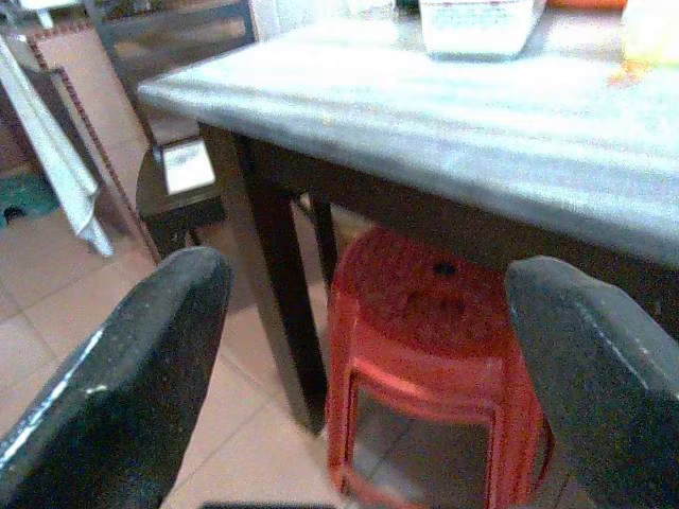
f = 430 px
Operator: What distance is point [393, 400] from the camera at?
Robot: 19 in
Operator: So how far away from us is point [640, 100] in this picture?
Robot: 11 in
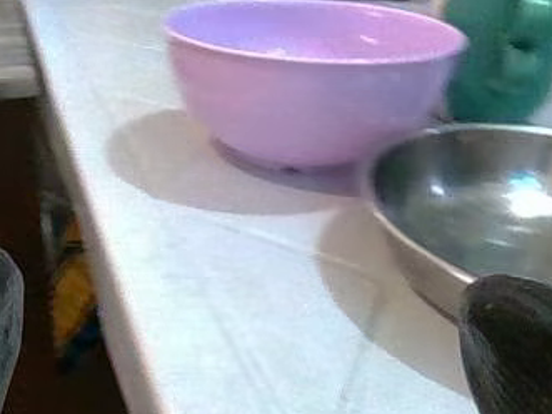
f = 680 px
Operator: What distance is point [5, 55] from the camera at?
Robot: 19 in
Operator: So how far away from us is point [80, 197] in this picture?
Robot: 13 in
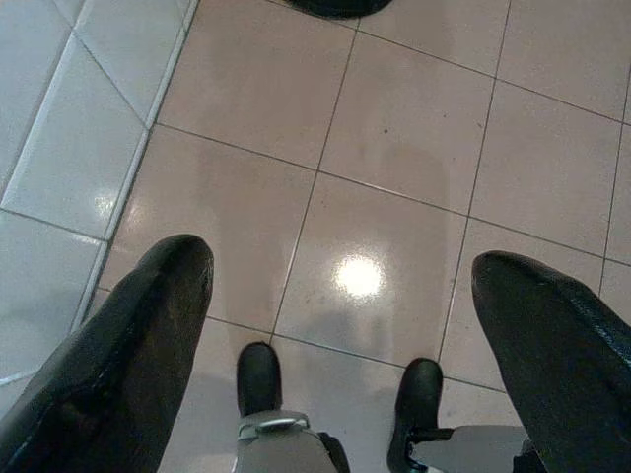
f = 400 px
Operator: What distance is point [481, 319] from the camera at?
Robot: 4 in
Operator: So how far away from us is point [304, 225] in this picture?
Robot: 26 in
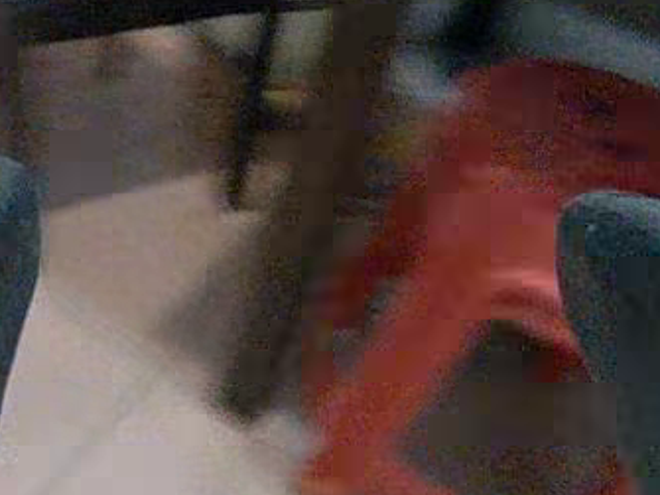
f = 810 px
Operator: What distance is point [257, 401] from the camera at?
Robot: 36 in
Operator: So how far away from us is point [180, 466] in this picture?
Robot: 35 in
